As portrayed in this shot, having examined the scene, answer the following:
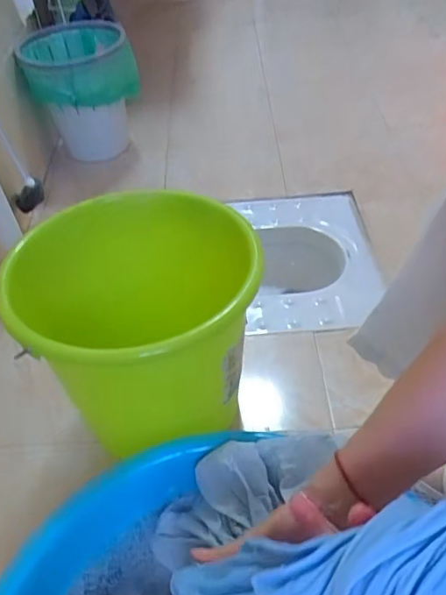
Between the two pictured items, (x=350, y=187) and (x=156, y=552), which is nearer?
(x=156, y=552)

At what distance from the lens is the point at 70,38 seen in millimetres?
1247

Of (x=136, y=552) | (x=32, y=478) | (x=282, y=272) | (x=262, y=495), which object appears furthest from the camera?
(x=282, y=272)

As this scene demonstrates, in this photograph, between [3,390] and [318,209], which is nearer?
[3,390]

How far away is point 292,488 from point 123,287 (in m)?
0.377

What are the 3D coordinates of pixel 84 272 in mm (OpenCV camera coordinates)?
(-188, -32, 688)

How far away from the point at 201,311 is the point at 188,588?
19.13 inches

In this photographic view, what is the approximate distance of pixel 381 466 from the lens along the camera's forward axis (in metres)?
0.391

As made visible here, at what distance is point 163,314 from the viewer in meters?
0.791

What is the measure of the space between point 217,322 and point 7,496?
43.9 centimetres

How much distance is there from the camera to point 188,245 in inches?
28.70

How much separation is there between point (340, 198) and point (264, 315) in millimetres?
437

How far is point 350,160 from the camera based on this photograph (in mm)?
1327

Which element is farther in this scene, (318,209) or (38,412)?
(318,209)

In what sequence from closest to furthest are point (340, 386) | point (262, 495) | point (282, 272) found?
point (262, 495) < point (340, 386) < point (282, 272)

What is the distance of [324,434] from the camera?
513mm

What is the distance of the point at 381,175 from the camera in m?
1.263

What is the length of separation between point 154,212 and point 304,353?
403 mm

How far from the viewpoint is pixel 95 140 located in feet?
4.536

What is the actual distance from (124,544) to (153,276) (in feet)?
1.190

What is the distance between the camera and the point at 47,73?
3.823 feet

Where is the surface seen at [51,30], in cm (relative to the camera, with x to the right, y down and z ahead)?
(-40.9, -63.2, 124.8)

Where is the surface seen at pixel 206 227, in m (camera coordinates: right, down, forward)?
(-0.024, -0.097, 0.723)
